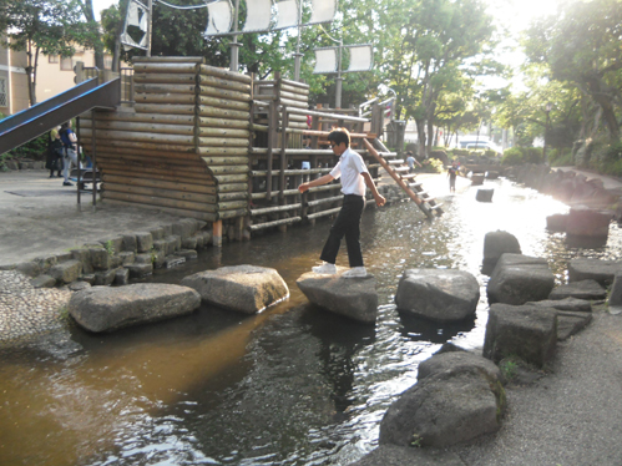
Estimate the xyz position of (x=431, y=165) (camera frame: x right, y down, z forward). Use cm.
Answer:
(944, -531, 4176)

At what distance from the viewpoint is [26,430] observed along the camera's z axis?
4.25 metres

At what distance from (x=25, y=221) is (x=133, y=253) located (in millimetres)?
2131

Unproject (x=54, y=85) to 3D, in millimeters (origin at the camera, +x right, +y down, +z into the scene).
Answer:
(-16775, -9663, 35502)

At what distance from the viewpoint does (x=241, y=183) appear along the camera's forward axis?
11396mm

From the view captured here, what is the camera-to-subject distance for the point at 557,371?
472cm

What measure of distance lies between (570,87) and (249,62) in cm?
1864

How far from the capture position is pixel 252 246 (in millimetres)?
11588

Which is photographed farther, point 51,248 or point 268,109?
point 268,109

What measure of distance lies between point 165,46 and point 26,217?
16.4 metres

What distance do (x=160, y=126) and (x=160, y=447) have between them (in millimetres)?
7402

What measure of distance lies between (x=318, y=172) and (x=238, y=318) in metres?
8.03

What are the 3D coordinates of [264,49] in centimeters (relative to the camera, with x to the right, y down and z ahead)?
(-224, -895, 2618)

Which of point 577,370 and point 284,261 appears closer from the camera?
point 577,370

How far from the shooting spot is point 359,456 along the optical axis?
3977mm

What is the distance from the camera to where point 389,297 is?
8100mm

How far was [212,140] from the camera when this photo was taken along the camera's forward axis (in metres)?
10.3

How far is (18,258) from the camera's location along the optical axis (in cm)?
739

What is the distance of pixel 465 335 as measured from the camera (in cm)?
657

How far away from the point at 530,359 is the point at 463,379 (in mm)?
1215

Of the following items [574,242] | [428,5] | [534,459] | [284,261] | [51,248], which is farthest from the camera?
[428,5]

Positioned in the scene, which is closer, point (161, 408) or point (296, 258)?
point (161, 408)

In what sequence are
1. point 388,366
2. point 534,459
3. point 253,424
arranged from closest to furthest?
point 534,459 < point 253,424 < point 388,366
